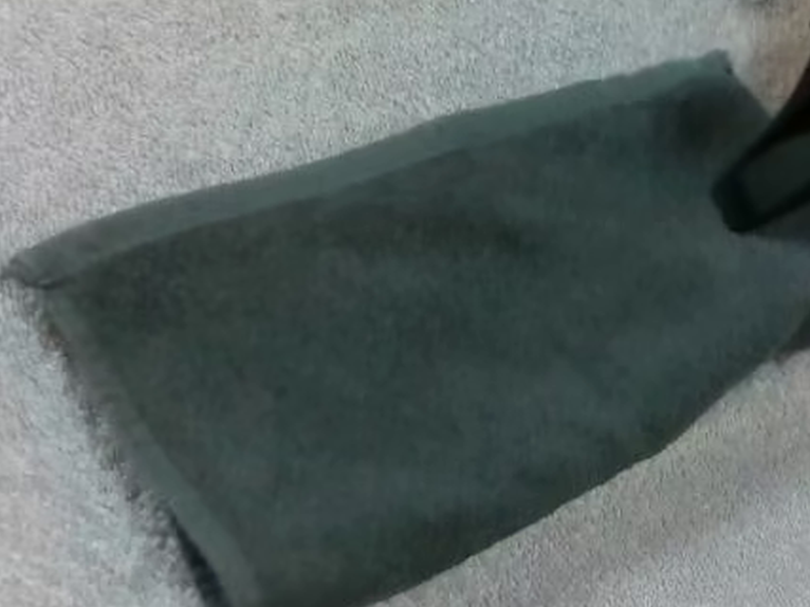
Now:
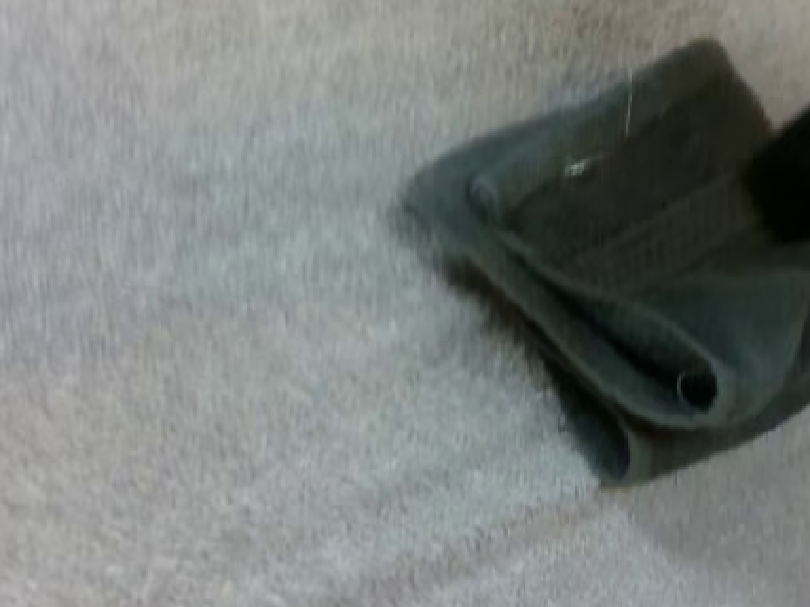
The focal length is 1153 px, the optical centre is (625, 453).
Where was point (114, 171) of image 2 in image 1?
[112, 150]
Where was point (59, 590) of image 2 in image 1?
[43, 564]
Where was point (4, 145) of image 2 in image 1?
[3, 120]
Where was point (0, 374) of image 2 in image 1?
out of view
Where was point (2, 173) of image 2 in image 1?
[0, 148]
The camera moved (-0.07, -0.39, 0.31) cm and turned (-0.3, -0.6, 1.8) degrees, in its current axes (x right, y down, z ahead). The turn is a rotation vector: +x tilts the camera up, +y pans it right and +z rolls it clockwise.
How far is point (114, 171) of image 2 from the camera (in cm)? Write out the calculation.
Same point in image 1: (112, 150)
Lens distortion: small
With the camera's turn undone = (112, 150) rotated by (0.3, 0.6, -1.8) degrees = (116, 161)
Parallax in y = 161 − 171 = -10 px
Pixels from centre = 161 − 453 = -292 px
Depth = (focal length × move down − pixels from centre × move ahead) ÷ parallax = (1153 × (-0.39) − (-292) × 0.31) ÷ (-10) = (-449.67 − (-90.52)) ÷ (-10) = -359.15 ÷ (-10) = 35.9 cm
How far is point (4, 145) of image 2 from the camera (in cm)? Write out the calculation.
Same point in image 1: (3, 120)
Lens distortion: small
With the camera's turn undone = (3, 120) rotated by (0.3, 0.6, -1.8) degrees = (7, 135)
Parallax in y = 135 − 145 = -10 px
Pixels from centre = 135 − 453 = -318 px
Depth = (focal length × move down − pixels from centre × move ahead) ÷ parallax = (1153 × (-0.39) − (-318) × 0.31) ÷ (-10) = (-449.67 − (-98.58)) ÷ (-10) = -351.09 ÷ (-10) = 35.1 cm
